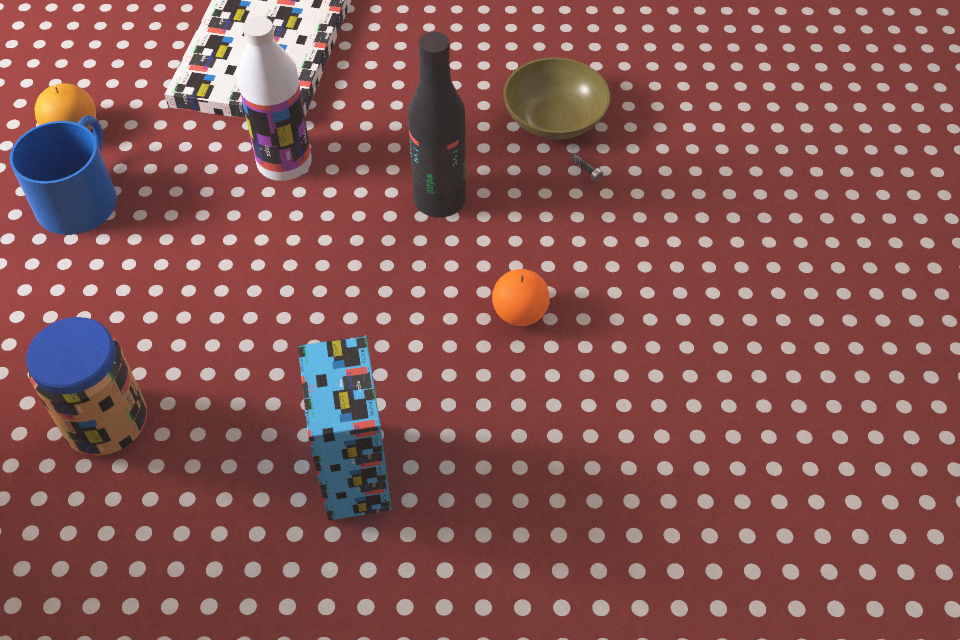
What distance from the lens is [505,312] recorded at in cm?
117.9

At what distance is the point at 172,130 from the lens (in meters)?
1.372

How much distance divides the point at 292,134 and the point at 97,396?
0.389 metres

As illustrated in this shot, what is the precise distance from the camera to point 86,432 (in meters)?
1.076

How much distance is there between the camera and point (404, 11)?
1497mm

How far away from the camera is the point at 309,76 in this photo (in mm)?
1393

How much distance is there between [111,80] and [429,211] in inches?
17.95

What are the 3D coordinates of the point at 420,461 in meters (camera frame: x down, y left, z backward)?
(0.138, 0.058, -1.118)

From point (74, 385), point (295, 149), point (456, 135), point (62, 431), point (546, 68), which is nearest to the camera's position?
point (74, 385)

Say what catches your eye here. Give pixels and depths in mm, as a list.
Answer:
- bolt (588, 168): 1325 mm
- bowl (556, 97): 1401 mm

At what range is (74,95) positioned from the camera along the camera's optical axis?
1323 millimetres

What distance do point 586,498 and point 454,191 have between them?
1.248 feet

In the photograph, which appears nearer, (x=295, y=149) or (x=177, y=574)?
(x=177, y=574)

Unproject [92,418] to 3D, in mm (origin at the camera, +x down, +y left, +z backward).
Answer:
(91, 358, -1059)

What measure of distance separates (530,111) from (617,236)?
0.697ft

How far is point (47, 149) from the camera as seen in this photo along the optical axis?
50.52 inches

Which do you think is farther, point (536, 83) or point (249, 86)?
point (536, 83)

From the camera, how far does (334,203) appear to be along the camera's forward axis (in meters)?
1.307
